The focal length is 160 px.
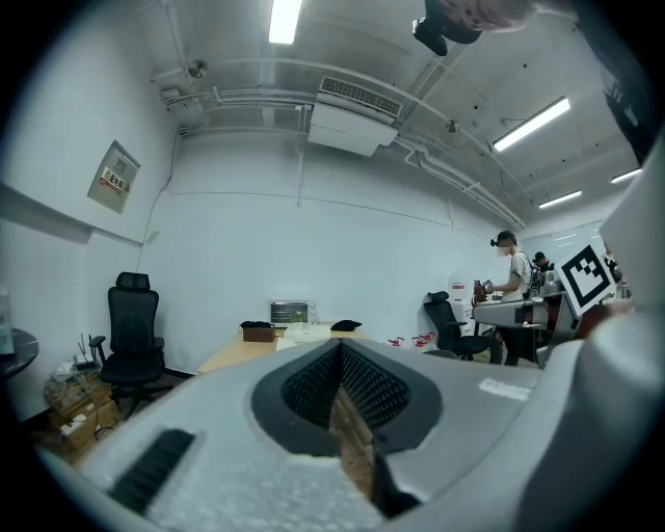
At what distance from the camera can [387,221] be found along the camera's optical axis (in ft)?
6.473

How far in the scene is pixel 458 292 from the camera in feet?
6.609

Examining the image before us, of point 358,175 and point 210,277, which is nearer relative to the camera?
point 210,277

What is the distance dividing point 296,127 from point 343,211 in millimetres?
1354

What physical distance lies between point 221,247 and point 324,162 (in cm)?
160.4

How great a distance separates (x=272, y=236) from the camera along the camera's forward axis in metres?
1.553

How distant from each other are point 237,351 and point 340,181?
6.598 ft

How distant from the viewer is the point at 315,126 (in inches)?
55.05

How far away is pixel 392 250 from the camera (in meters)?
1.934

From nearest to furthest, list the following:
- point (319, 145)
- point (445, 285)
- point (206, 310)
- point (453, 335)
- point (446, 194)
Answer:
point (206, 310) → point (453, 335) → point (319, 145) → point (445, 285) → point (446, 194)

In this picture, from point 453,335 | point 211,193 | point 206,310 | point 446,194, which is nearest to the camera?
point 206,310

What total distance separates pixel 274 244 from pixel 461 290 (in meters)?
2.635

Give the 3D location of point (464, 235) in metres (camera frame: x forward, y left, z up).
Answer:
(2.475, -2.441, 0.540)

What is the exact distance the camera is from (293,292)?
154.6 cm

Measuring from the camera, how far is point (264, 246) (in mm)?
1517

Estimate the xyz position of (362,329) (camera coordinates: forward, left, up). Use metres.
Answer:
(1.697, -0.292, -0.756)

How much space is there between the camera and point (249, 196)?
1.527 metres

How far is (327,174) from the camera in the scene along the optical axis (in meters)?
1.827

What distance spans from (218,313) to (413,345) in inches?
83.87

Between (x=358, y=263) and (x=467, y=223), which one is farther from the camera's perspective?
(x=467, y=223)

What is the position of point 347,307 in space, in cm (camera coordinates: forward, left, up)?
(168.3, -12.1, -47.7)

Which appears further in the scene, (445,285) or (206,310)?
(445,285)

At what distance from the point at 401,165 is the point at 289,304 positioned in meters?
2.624
